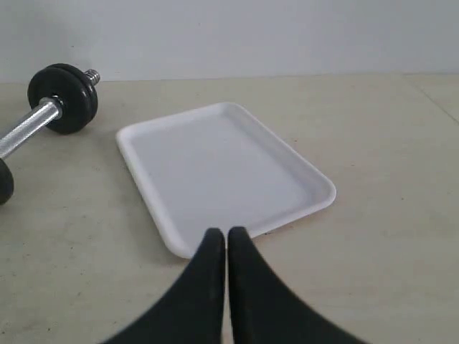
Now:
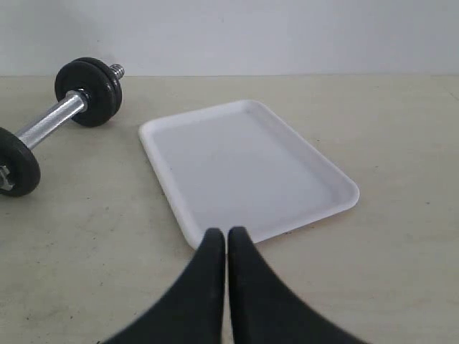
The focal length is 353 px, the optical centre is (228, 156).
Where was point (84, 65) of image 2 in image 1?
[57, 71]
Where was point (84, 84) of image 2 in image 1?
[59, 91]
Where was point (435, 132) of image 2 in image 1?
[407, 130]
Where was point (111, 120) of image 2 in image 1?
[87, 127]
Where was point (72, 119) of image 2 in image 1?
[47, 126]
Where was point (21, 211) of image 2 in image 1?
out of view
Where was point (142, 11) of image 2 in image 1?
[116, 16]
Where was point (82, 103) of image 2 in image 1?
[56, 110]
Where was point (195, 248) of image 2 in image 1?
[176, 253]
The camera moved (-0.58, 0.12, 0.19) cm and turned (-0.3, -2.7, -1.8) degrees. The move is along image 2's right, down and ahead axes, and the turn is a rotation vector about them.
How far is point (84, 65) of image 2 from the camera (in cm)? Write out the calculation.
Match in image 1: (57, 71)
Lens distortion: small
Without the rotation = (57, 71) rotated by (0.3, 2.7, 1.8) degrees = (80, 66)
Shift in x = 80 − 84 = -4 px, too small to triangulate
Estimated depth ≈ 46.6 cm
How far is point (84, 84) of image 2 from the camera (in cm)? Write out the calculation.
Match in image 1: (59, 91)
Lens distortion: small
Without the rotation = (59, 91) rotated by (0.3, 2.7, 1.8) degrees = (81, 86)
Shift in x = 81 − 84 = -3 px, too small to triangulate
Estimated depth ≈ 47.7 cm
